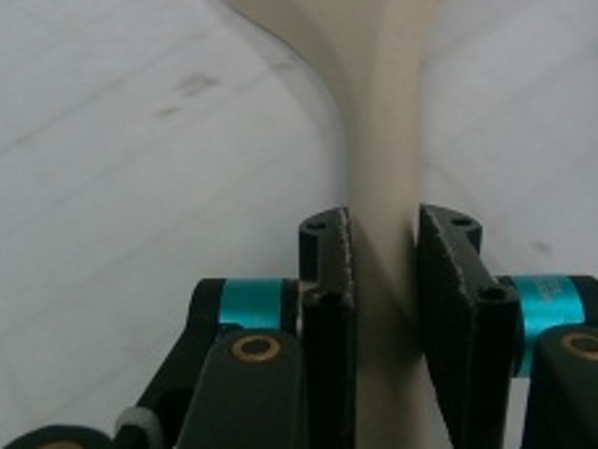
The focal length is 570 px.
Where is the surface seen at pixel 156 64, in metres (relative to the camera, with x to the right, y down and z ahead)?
(-0.033, -0.037, 0.135)

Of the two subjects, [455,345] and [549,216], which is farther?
[549,216]

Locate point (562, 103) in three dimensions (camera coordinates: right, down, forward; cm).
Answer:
(5.7, -2.6, 12.0)

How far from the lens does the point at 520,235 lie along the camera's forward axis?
0.365 feet

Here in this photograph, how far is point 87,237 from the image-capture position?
121 millimetres

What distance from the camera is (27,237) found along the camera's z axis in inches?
4.81

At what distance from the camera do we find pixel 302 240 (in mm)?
88

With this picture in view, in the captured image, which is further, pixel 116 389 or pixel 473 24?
pixel 473 24

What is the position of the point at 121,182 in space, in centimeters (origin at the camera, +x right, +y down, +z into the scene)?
(-3.8, -0.9, 12.5)

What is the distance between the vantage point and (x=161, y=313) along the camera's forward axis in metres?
0.11

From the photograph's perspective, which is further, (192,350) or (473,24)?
(473,24)

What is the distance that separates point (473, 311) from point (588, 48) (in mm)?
87

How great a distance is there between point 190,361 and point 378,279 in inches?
1.35

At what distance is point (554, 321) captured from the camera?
72 millimetres

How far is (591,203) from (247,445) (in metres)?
0.09

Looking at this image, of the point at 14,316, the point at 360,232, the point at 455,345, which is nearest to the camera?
the point at 455,345

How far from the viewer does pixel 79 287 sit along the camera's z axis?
0.12 meters

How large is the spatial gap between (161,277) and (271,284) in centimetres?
4.2

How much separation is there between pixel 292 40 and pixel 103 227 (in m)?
0.06

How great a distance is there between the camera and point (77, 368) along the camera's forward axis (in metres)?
0.11

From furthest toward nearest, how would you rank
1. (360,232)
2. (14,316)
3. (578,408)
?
(14,316) → (360,232) → (578,408)

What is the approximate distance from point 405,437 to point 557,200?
59 mm

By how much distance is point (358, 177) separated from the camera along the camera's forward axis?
0.330ft
